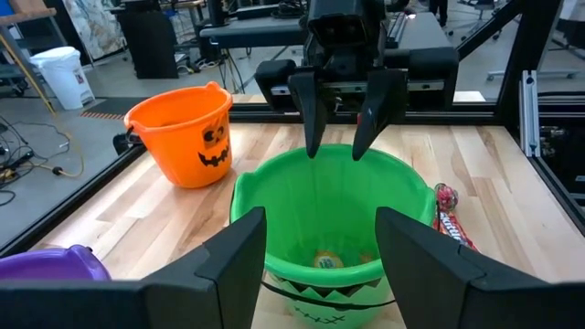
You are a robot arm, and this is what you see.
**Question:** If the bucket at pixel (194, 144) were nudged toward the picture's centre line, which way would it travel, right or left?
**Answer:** right

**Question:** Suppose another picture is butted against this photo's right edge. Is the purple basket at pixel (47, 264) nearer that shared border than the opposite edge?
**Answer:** no

